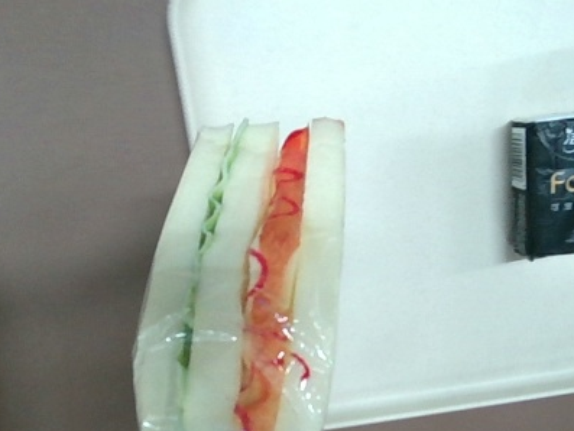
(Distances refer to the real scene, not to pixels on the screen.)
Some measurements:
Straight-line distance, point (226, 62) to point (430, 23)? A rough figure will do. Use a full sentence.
Point (226, 62) and point (430, 23) are 4 inches apart.
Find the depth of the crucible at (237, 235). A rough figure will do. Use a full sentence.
I don't see any crucible in this image.
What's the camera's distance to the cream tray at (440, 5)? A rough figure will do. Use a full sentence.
The depth of the cream tray at (440, 5) is 12 inches.
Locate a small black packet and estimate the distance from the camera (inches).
(571, 182), 11 inches
